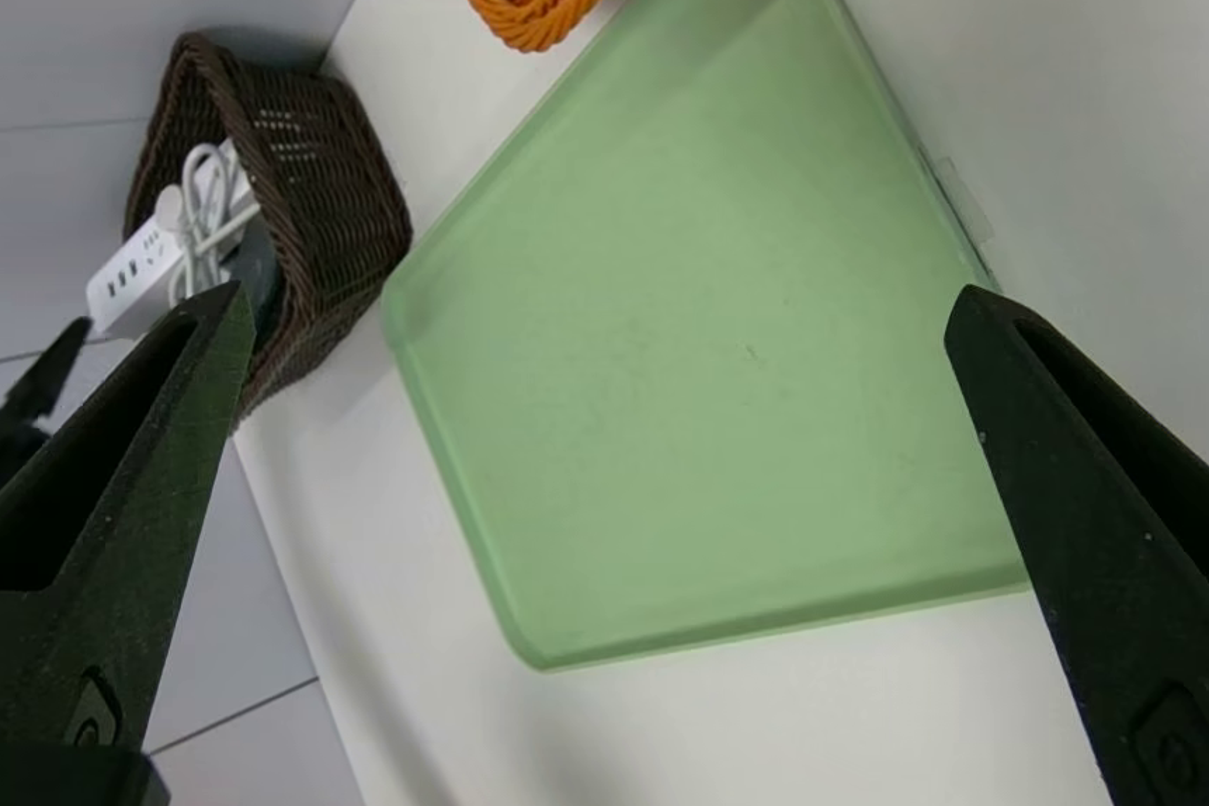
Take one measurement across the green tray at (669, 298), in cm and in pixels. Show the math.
Actual span ≈ 27.5 cm
Opposite edges: (584, 52), (811, 622)
Span in the image = sqrt((811 - 584)^2 + (622 - 52)^2) = 614 px
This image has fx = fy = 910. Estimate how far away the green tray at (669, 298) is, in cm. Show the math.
Depth = focal length * actual span / span in the image = 910 * 27.5 / 614 = 40.8 cm
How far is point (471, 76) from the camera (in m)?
0.50
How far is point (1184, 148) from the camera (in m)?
0.25
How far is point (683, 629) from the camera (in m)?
0.46
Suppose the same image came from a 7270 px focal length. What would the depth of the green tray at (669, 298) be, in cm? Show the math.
Depth = focal length * actual span / span in the image = 7270 * 27.5 / 614 = 325.6 cm
